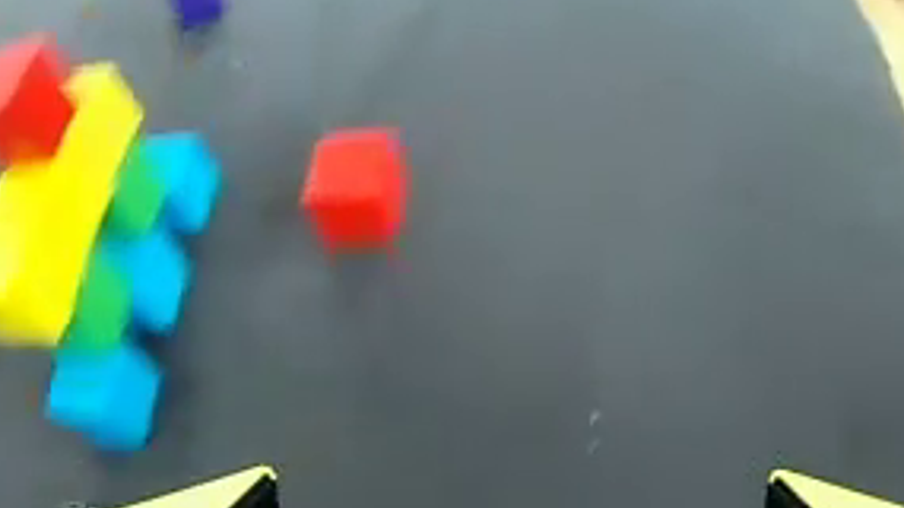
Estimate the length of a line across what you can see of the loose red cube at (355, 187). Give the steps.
Physical span ~ 4.7 cm
Opposite edges: (355, 131), (355, 249)
Span in the image = 249 - 131 = 118 px
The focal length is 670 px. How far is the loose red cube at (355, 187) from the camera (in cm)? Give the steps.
Depth = focal length * physical span / span in the image = 670 * 4.7 / 118 = 26.7 cm
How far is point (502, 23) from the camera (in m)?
0.338
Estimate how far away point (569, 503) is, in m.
0.206
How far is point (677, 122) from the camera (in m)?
0.295
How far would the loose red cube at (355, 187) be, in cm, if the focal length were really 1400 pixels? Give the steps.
Depth = focal length * physical span / span in the image = 1400 * 4.7 / 118 = 55.8 cm
